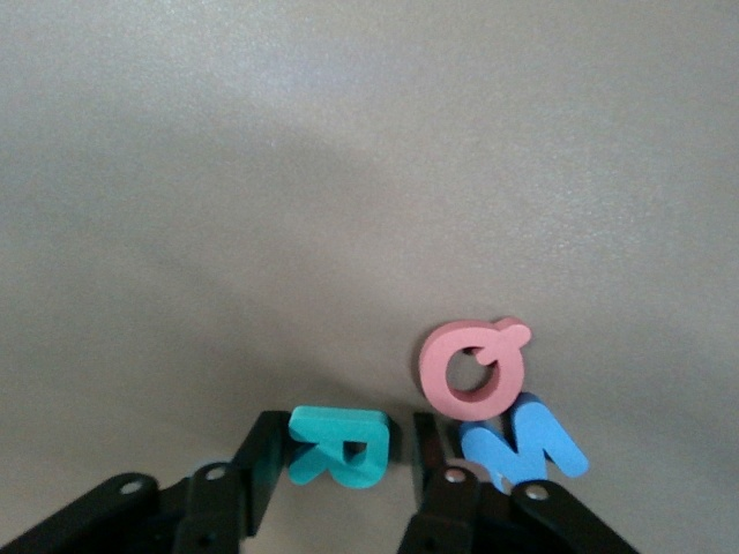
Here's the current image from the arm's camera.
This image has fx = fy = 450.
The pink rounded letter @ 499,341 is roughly 33 mm across.
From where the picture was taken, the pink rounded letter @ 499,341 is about 139 mm away.
